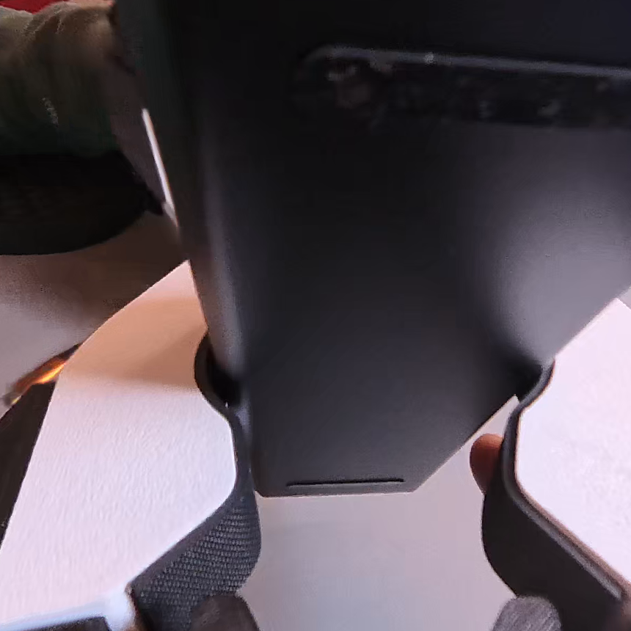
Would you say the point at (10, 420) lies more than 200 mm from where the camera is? No
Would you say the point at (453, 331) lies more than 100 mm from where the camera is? No
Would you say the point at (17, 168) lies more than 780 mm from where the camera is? No
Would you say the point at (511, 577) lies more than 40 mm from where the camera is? Yes
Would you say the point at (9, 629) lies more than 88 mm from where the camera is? No
